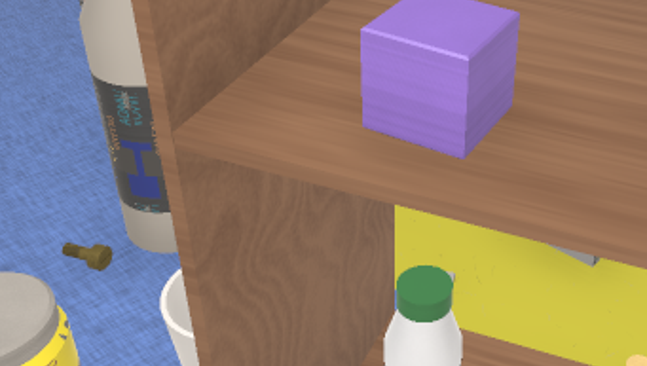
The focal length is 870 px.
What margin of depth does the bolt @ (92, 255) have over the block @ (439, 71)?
Approx. 40.1 centimeters.
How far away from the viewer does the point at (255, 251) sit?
Approx. 42.2 centimeters.
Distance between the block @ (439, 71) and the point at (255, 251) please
Approx. 15.8 centimeters.
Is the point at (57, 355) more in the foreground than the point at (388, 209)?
Yes.
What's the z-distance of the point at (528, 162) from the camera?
Approx. 31.2 centimeters.
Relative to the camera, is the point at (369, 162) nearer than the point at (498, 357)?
Yes.
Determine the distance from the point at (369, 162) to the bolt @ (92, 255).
Approx. 42.8 centimeters.
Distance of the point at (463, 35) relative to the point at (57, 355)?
Approx. 27.4 centimeters.
